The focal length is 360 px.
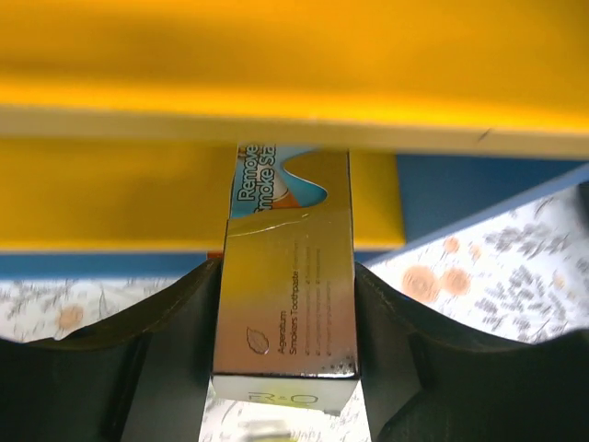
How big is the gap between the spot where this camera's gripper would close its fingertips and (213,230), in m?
0.063

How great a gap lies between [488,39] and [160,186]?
0.165 metres

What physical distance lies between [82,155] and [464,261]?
35.2cm

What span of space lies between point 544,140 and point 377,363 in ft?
0.228

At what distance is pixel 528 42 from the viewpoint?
86 millimetres

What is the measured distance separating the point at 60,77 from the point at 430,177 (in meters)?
0.165

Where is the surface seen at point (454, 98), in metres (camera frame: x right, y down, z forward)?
(0.037, -0.027, 0.078)

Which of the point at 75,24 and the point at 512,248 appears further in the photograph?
the point at 512,248

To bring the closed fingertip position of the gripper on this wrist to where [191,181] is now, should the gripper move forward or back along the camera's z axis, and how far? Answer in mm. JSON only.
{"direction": "forward", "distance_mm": 52}

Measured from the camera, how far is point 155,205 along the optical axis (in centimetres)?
19.5

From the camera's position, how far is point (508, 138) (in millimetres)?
83

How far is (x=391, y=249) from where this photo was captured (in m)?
0.219

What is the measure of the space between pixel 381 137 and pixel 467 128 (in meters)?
0.019

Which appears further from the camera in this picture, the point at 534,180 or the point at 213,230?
the point at 213,230

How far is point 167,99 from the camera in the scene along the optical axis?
0.225 feet

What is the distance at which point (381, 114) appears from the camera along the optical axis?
7.5 centimetres

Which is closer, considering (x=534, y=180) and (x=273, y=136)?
(x=273, y=136)

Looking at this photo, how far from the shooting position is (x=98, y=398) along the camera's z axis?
57mm

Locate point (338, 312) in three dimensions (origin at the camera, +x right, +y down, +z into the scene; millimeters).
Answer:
(16, 28, 114)

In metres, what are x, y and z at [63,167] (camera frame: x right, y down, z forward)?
(-0.120, -0.031, 0.193)

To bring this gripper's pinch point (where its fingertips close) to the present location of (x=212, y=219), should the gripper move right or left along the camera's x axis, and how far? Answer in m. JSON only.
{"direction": "left", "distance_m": 0.040}

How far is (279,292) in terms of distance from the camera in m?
0.118

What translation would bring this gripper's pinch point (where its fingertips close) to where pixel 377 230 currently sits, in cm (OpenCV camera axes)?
(5.3, -1.4, 5.8)

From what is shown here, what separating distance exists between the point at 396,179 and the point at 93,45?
7.10 inches

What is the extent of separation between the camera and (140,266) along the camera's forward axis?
1.028ft

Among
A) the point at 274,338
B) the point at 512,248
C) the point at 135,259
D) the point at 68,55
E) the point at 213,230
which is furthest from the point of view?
the point at 512,248

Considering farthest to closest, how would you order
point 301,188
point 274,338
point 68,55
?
point 301,188 → point 274,338 → point 68,55
